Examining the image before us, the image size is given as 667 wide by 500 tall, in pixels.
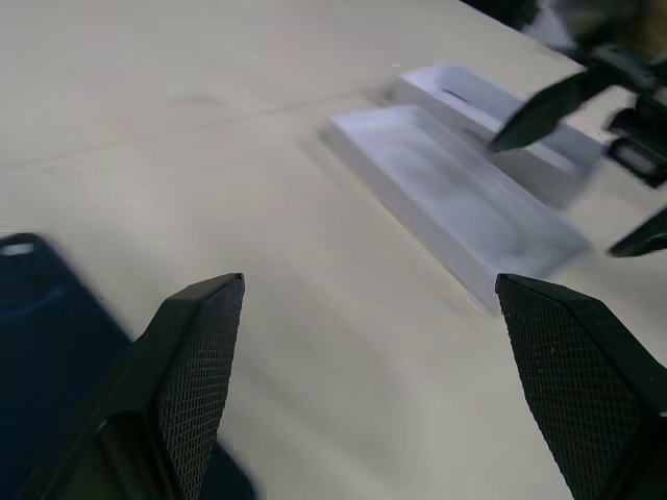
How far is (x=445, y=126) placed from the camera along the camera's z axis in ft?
1.18

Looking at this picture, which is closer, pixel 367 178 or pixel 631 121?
pixel 631 121

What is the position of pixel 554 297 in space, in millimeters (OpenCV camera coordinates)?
(42, 9, 78)

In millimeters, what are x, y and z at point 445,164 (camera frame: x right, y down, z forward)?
(89, -70, 327)

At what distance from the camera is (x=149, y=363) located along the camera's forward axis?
0.202 ft

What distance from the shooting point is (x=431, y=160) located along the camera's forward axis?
0.33 metres

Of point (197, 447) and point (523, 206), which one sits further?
point (523, 206)

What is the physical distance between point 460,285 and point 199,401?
199 millimetres

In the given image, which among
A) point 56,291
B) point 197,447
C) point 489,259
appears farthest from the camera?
point 489,259

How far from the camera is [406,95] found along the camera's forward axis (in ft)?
1.26

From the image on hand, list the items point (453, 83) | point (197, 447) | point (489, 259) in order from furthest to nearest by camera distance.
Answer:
point (453, 83) → point (489, 259) → point (197, 447)

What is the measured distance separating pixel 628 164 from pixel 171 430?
25.5 cm

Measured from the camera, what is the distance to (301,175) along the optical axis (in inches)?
11.21

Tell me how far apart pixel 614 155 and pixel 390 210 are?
13.2 centimetres

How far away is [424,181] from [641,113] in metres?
0.13

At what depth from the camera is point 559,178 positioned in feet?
1.05

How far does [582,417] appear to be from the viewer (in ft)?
0.23

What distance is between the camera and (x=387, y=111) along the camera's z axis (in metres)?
0.35

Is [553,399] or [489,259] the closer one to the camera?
[553,399]

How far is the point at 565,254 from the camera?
0.28 m

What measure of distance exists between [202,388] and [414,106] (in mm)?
341

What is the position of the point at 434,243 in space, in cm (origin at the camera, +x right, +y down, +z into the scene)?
(6.3, -0.5, 25.7)

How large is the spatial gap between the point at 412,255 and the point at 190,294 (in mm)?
189
